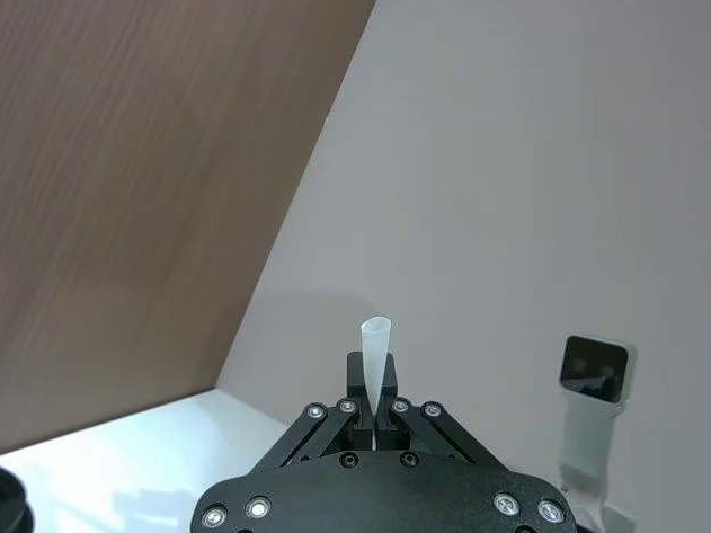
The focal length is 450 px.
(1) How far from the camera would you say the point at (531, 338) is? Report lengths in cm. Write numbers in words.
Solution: Sixty-three centimetres.
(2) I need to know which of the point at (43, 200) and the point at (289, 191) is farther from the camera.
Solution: The point at (289, 191).
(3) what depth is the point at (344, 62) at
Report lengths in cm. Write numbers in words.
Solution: Eighty-one centimetres.
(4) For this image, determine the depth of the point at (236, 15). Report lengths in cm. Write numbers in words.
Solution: Fifty-one centimetres.
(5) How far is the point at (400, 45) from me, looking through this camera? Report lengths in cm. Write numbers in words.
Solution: Seventy-three centimetres.
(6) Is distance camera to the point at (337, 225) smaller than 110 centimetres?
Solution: Yes.
